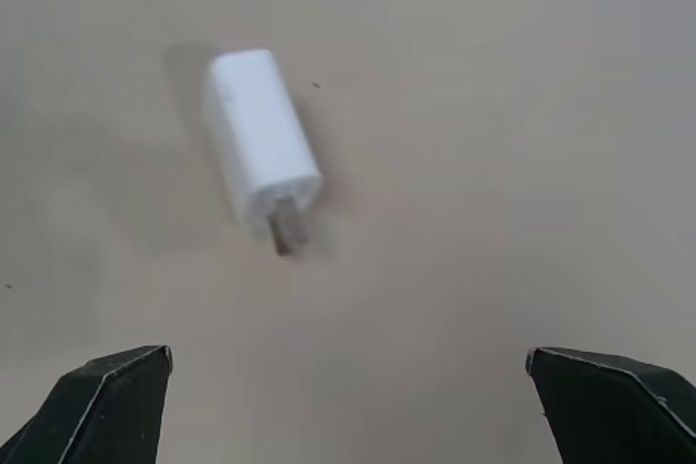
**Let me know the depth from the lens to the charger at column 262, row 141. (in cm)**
17.2cm

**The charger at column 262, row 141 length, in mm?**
64mm

